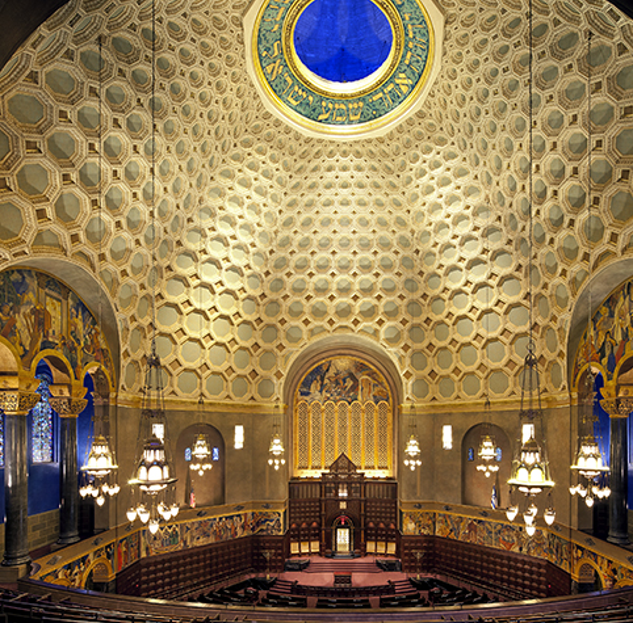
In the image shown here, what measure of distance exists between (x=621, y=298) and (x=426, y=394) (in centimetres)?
1080

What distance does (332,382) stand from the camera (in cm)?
2882

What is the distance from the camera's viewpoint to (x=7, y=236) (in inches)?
594

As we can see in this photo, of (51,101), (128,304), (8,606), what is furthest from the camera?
(128,304)

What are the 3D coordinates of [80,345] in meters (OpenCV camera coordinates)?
(-8.30, 1.20, 19.62)

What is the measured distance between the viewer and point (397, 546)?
2615 centimetres

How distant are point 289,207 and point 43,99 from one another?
11314 millimetres

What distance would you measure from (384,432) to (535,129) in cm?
1701

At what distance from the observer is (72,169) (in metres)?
16.1

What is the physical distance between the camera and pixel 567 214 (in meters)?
17.5

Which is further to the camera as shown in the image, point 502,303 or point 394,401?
point 394,401

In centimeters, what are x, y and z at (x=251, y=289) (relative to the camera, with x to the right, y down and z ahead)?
(-301, -105, 2549)

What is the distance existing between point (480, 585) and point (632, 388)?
35.7ft

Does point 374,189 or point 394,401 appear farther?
point 394,401

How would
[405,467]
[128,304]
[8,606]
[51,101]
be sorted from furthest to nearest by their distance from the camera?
1. [405,467]
2. [128,304]
3. [51,101]
4. [8,606]

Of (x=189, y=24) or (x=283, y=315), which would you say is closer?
(x=189, y=24)

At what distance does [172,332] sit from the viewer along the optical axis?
2348cm

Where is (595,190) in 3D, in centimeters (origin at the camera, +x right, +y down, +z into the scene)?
(845, -366, 1596)

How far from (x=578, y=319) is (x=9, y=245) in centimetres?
1861

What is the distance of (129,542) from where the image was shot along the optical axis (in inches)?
840

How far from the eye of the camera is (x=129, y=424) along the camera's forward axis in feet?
71.3

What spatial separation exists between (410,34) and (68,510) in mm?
20599

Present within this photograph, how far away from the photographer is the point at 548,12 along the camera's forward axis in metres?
14.2
